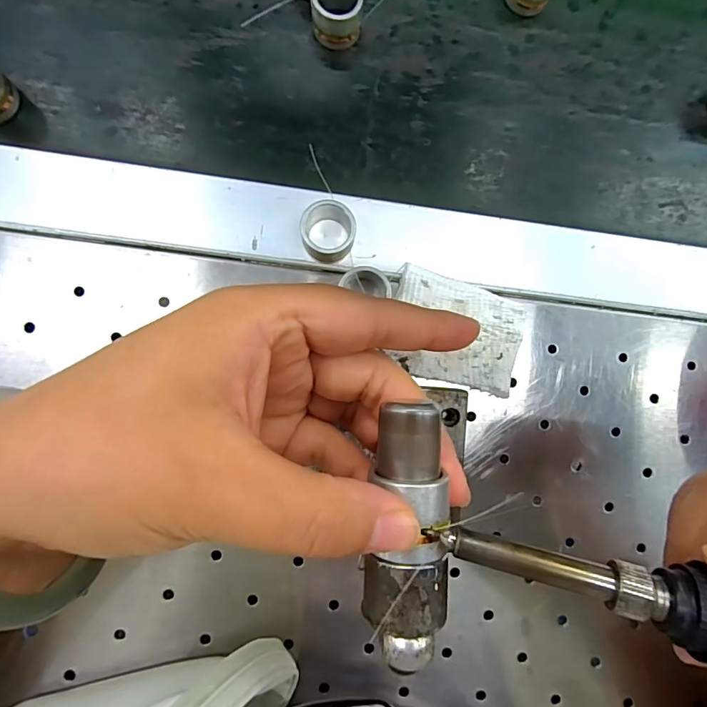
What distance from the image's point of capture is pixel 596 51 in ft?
0.787

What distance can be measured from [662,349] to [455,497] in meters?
0.168

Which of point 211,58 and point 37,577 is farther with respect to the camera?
point 211,58

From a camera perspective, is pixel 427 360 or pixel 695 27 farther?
pixel 695 27

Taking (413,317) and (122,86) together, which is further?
(122,86)

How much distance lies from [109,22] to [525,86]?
22.0 centimetres

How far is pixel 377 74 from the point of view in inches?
9.25

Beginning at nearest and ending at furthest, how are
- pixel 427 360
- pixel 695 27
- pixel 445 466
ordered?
pixel 445 466 < pixel 427 360 < pixel 695 27

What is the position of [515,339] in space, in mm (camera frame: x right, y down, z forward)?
(82, -7, 225)

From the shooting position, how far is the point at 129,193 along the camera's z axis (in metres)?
0.223

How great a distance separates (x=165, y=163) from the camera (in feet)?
0.745

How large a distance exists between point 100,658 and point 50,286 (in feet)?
0.589

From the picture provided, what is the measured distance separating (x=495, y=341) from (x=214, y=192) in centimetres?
15.9

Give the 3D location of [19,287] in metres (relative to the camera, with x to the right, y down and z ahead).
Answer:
(-0.160, -0.032, 0.222)

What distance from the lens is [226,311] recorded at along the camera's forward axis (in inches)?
4.97

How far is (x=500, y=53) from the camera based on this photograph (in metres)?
0.237

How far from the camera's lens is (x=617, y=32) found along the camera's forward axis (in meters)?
0.240

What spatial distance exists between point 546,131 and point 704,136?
96 millimetres

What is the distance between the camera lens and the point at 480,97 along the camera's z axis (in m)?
0.235

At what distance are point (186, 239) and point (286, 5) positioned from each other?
137 millimetres

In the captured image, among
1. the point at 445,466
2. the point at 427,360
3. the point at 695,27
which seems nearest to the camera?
the point at 445,466

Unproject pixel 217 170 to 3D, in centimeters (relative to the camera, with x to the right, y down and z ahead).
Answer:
(-6.9, -9.4, 22.9)

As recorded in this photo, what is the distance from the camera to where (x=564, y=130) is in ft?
0.780
